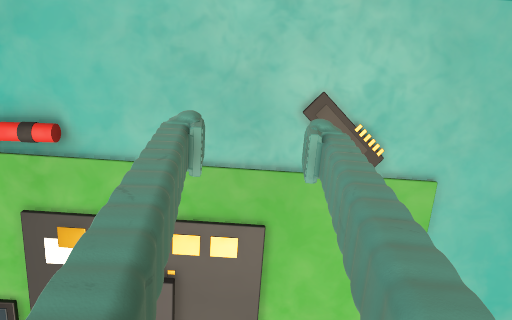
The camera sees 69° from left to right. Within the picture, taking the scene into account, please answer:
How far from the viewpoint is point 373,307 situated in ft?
0.356

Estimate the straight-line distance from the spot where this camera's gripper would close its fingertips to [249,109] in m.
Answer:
0.140

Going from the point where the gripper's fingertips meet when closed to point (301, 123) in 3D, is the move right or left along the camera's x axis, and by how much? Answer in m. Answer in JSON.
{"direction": "right", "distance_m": 0.055}

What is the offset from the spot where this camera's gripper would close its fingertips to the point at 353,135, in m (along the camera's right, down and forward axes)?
(0.116, -0.017, 0.131)

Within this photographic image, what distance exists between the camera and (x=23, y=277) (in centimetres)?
48.3

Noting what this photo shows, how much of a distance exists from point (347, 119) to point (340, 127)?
0.013 m

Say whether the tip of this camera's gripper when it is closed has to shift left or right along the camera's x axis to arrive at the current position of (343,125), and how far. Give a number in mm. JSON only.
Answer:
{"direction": "right", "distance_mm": 103}

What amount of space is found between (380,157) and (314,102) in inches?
4.11

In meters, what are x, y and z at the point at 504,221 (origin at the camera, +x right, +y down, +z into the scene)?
(0.316, 0.078, 0.472)

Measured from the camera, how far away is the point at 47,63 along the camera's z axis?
1.379 feet

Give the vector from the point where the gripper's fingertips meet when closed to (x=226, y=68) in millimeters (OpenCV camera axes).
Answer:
(-32, -92, 119)

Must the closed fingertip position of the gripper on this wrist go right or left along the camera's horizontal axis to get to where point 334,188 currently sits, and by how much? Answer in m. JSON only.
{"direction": "right", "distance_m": 0.044}

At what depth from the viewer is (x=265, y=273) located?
1.582ft

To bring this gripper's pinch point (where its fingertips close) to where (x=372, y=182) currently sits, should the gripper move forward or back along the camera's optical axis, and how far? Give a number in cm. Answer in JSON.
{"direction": "back", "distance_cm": 12.5}

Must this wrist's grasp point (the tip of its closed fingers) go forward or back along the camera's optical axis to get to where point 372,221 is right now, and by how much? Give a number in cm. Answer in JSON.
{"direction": "back", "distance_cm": 17.0}

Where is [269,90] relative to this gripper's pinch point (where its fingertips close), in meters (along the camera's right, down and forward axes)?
(0.017, -0.068, 0.126)

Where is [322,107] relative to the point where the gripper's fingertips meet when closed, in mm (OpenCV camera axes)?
(78, -48, 124)

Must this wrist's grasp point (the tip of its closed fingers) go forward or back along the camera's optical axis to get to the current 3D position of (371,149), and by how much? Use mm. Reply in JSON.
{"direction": "forward", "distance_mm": 137}

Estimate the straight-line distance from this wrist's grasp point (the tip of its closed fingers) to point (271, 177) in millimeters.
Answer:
150
